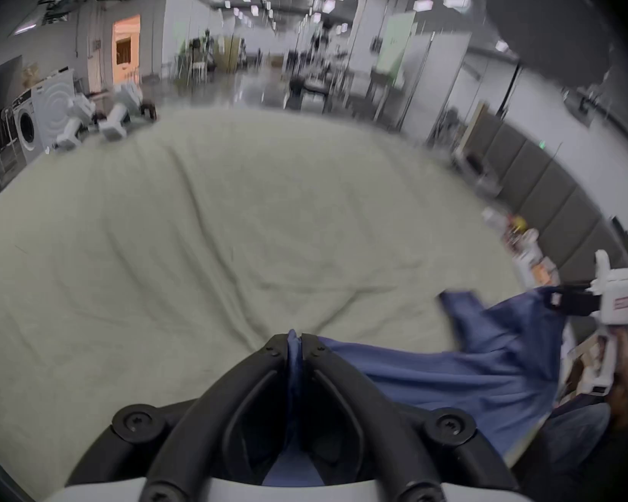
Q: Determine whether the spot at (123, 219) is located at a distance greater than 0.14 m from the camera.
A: yes
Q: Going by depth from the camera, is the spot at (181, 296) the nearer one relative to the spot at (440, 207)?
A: yes
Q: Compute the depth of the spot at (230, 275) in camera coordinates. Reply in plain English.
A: It's roughly 0.236 m from the lens.
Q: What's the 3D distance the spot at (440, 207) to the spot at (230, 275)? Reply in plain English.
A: Roughly 0.524 m in a straight line.
